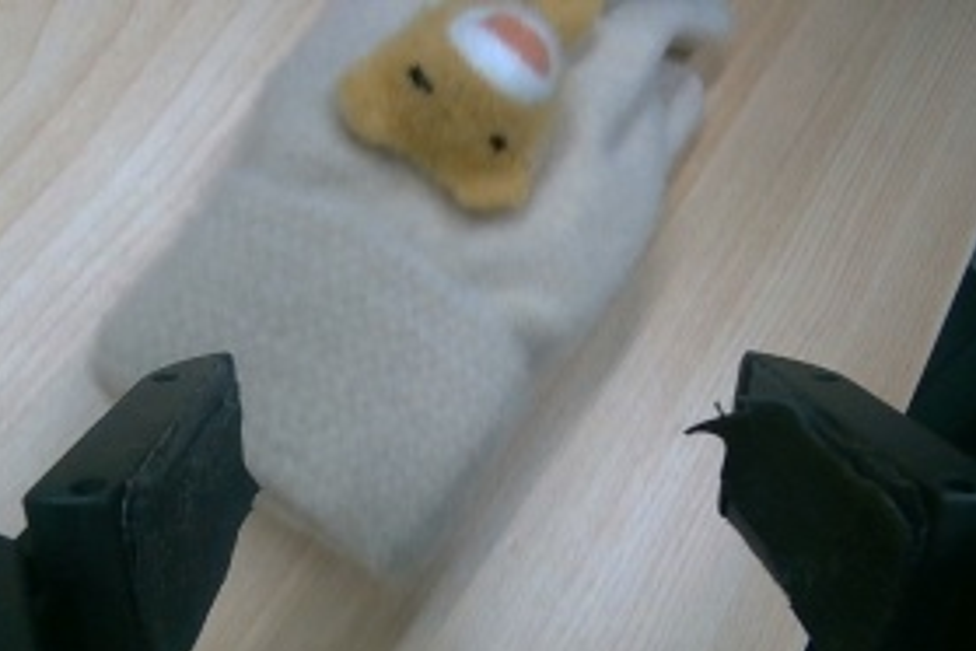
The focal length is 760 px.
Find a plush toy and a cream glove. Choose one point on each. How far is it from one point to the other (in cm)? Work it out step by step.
Plush toy: at (449, 92), depth ≈ 13.7 cm
Cream glove: at (393, 306), depth ≈ 14.7 cm
Difference in the image plane ≈ 3.9 cm
Depth difference = 14.7 − 13.7 = 1.0 cm
Total distance = √(difference in the image plane² + depth difference²) = √(3.9² + 1.0²) = 4.0 cm
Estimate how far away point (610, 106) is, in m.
0.164
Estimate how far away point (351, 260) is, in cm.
14.7
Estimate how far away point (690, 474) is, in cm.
18.6
